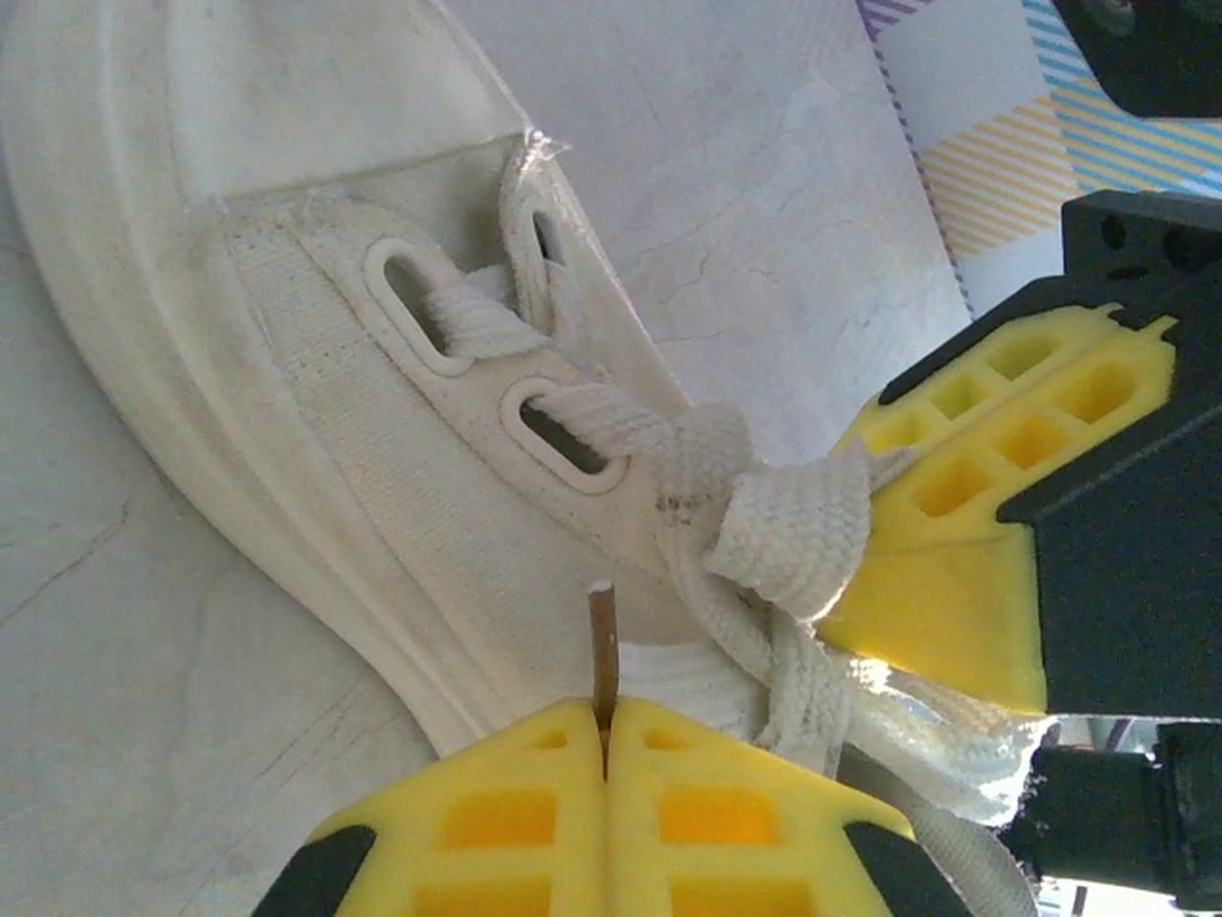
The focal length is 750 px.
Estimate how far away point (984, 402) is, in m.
0.121
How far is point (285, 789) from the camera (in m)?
0.136
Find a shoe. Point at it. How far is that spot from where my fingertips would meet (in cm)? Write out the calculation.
Where the fingertips would meet: pixel (606, 744), depth ≈ 9.3 cm
Shoe: pixel (319, 256), depth ≈ 10.9 cm
Ahead = object depth - fingertip depth = 10.9 - 9.3 = 1.6 cm
Right of the fingertips ≈ -4.2 cm
Down from the fingertips ≈ -6.5 cm
Straight-line distance = √(ahead² + right² + down²) = √(1.6² + (-4.2)² + (-6.5)²) = 7.9 cm
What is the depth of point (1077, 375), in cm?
11.0
